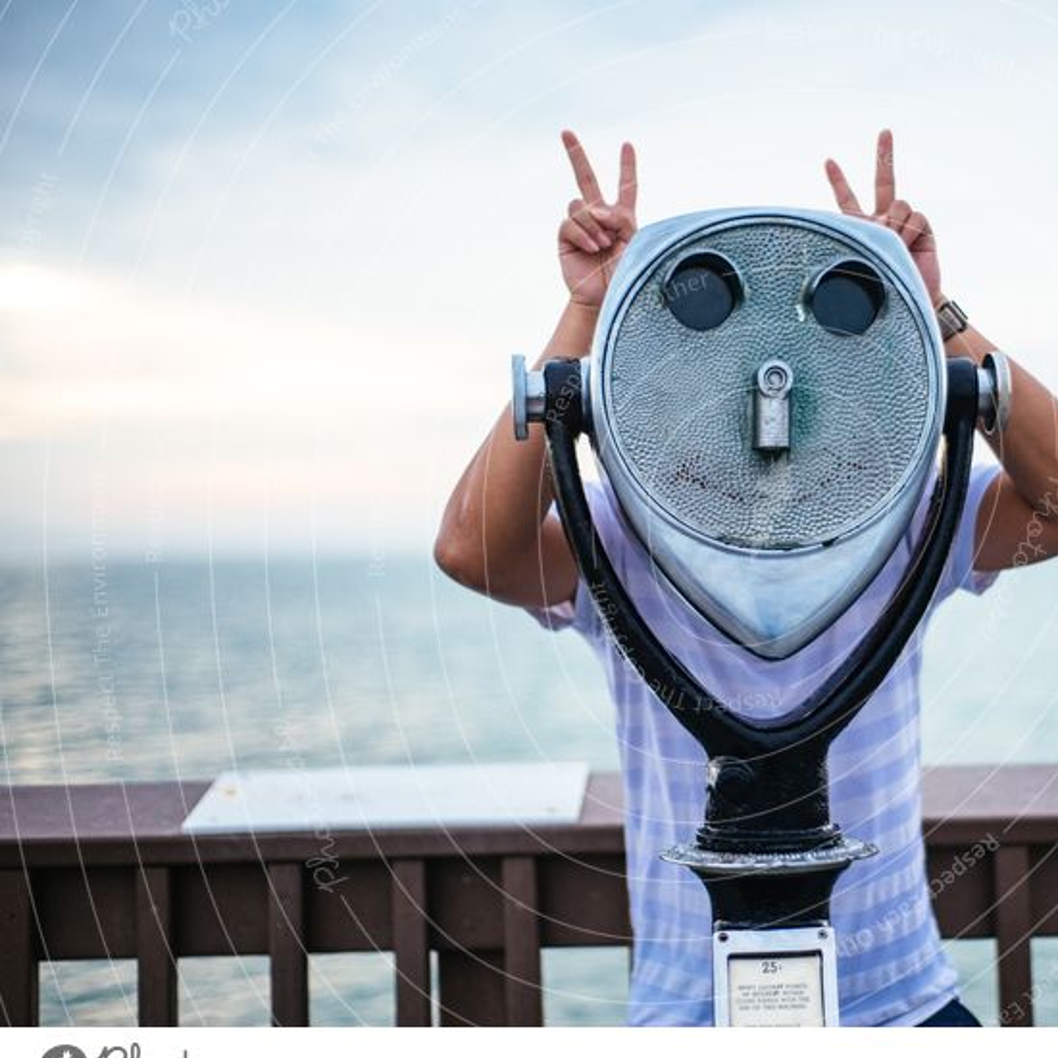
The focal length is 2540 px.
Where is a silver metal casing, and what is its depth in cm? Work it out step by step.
Location: (706, 420)
Opposite edges: (756, 208), (780, 654)
Span in pixels = sqrt((780 - 756)^2 + (654 - 208)^2) = 447 px
Actual span ≈ 53.7 cm
Depth = focal length * actual span / span in pixels = 2540 * 53.7 / 447 = 305.1 cm
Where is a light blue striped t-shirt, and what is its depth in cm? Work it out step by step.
Location: (858, 783)
Opposite edges: (604, 483), (843, 1022)
Span in pixels = sqrt((843 - 604)^2 + (1022 - 483)^2) = 590 px
Actual span ≈ 82.8 cm
Depth = focal length * actual span / span in pixels = 2540 * 82.8 / 590 = 356.5 cm
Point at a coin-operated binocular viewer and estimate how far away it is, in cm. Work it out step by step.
Location: (766, 528)
Opposite edges: (766, 210), (772, 1018)
Span in pixels = sqrt((772 - 766)^2 + (1018 - 210)^2) = 808 px
Actual span ≈ 97.6 cm
Depth = focal length * actual span / span in pixels = 2540 * 97.6 / 808 = 306.8 cm
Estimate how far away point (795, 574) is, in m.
3.042
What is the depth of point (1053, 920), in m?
4.631
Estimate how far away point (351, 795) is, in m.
4.495
